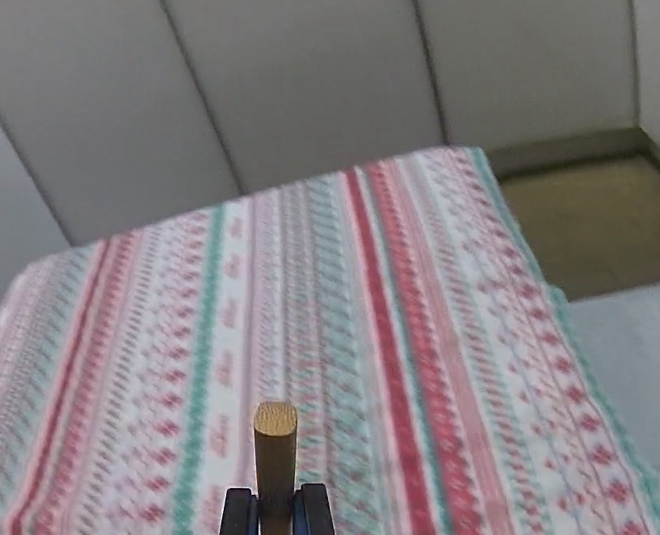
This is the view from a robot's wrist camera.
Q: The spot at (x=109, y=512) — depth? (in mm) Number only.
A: 393
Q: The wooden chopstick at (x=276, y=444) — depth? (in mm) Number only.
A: 90
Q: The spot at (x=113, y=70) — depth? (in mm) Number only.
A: 971
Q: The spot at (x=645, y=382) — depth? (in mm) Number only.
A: 721
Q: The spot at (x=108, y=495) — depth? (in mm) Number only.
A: 407
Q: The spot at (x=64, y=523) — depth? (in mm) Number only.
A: 391
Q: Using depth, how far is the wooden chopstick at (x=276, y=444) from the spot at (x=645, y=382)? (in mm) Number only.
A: 776
